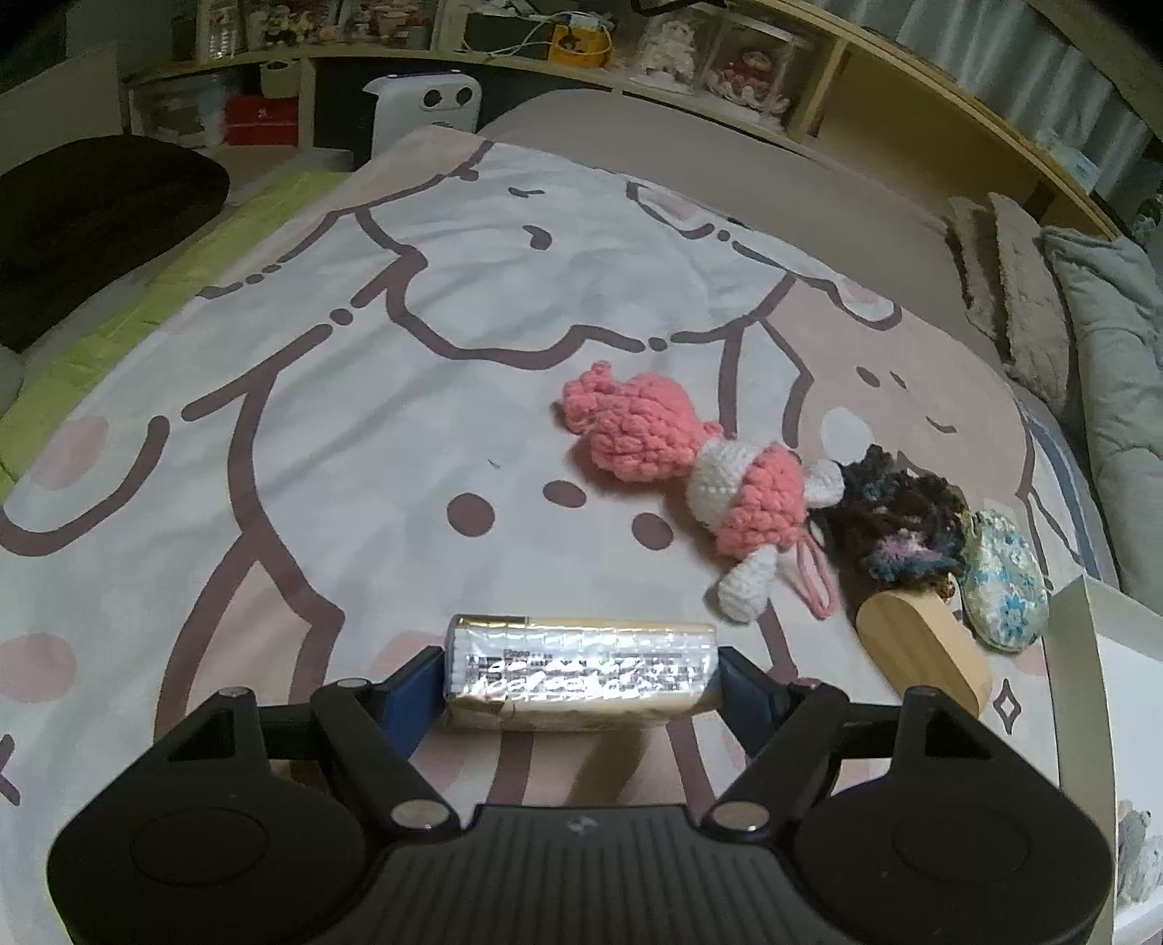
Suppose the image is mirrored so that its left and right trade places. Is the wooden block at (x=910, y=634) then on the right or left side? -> left
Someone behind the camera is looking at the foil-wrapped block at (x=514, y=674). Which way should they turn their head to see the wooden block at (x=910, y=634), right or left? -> right
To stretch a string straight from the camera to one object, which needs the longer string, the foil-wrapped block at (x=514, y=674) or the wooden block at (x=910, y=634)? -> the wooden block
